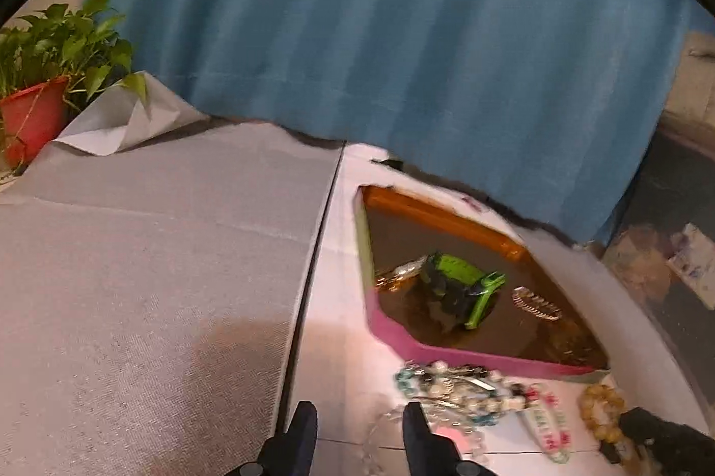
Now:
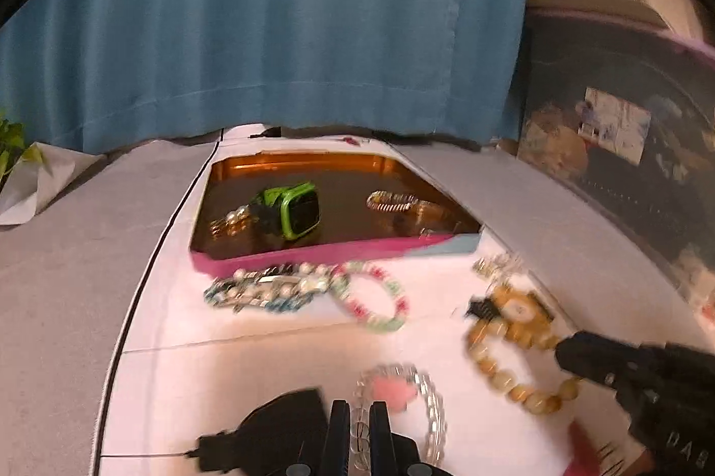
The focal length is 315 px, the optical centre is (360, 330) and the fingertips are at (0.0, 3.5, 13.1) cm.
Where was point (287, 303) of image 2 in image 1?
[487, 418]
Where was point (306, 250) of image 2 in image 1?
[495, 356]
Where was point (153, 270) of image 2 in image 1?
[310, 305]
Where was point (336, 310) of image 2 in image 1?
[524, 434]
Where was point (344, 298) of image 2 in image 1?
[537, 426]
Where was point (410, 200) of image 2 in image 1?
[554, 311]
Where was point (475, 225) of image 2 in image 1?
[603, 357]
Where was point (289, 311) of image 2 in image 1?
[484, 425]
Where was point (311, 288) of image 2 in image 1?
[510, 408]
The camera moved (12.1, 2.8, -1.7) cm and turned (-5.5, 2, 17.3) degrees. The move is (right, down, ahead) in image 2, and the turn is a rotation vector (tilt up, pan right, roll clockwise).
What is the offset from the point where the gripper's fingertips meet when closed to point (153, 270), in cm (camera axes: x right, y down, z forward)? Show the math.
In image 1: (310, 305)
Lens distortion: too large to triangulate
Depth by eye ≈ 20.6 cm
Right of the camera ≈ -16.4 cm
Down from the camera ≈ -4.7 cm
From the fingertips = (right, down, depth) - fingertips = (-16.4, -4.7, 20.6) - (0.0, 3.5, 13.1) = (-16.4, -8.2, 7.5) cm
Between the fingers? no
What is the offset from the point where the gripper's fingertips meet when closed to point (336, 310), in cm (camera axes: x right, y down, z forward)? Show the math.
In image 1: (524, 434)
Lens distortion: too large to triangulate
Depth by eye ≈ 19.3 cm
Right of the camera = (x - centre x) · depth / focal length = (336 - 360) · 19.3 / 315 = -1.5 cm
Down from the camera = (y - centre y) · depth / focal length = (310 - 330) · 19.3 / 315 = -1.2 cm
From the fingertips = (right, down, depth) - fingertips = (-1.5, -1.2, 19.3) - (0.0, 3.5, 13.1) = (-1.5, -4.7, 6.2) cm
Between the fingers? no
